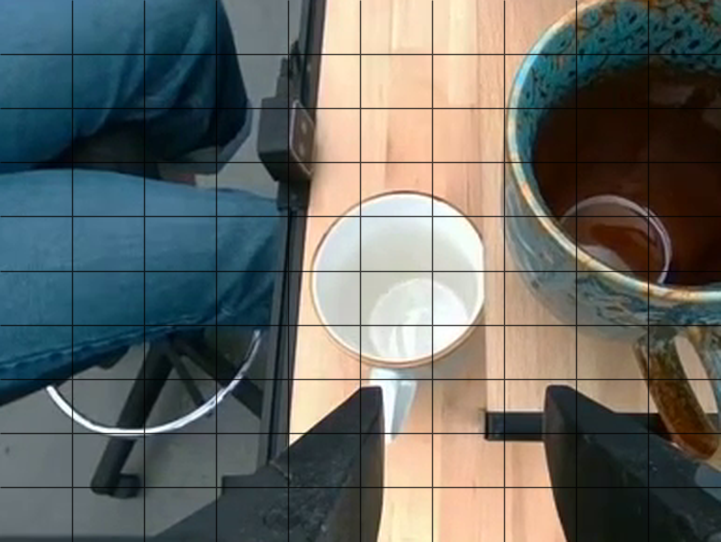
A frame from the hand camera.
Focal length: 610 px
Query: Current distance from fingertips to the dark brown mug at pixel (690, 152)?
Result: 6.5 in
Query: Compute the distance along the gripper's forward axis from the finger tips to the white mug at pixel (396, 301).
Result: 7.8 in
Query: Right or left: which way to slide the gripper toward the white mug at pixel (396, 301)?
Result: left
